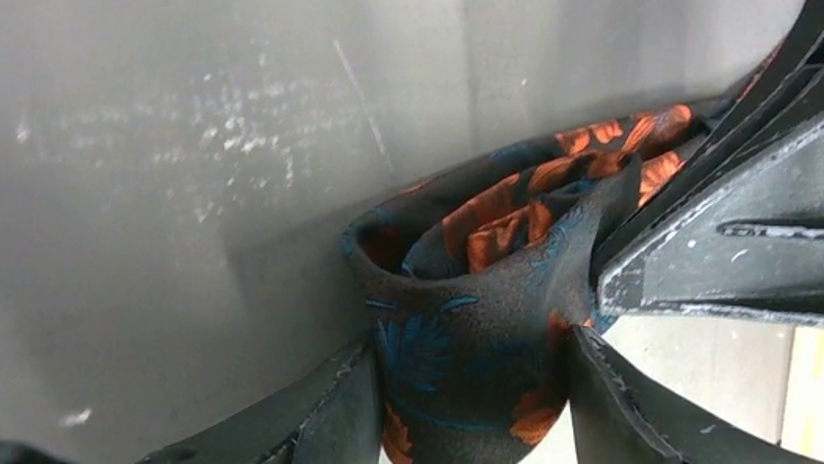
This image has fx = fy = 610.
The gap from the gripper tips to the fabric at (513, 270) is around 0.03 m.
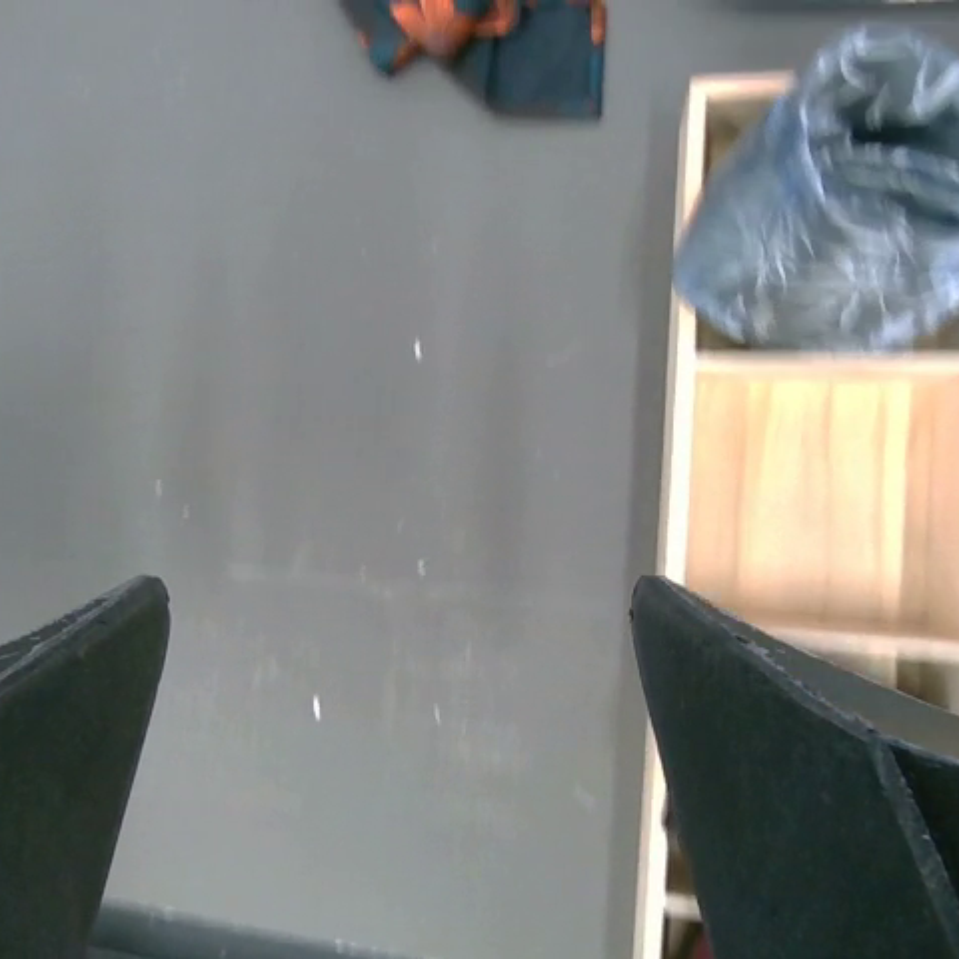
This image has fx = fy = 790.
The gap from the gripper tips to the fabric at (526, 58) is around 0.33 m.
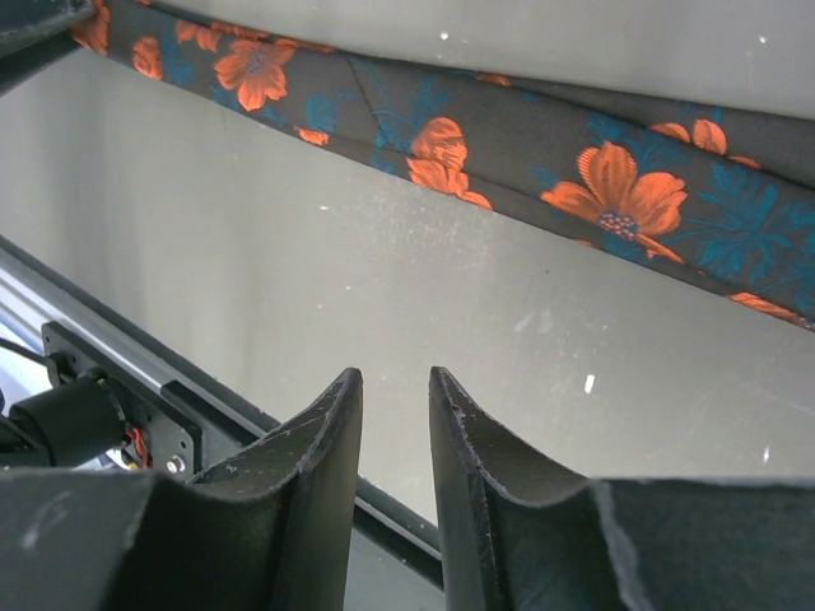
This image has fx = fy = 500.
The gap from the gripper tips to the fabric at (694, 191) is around 0.10 m.
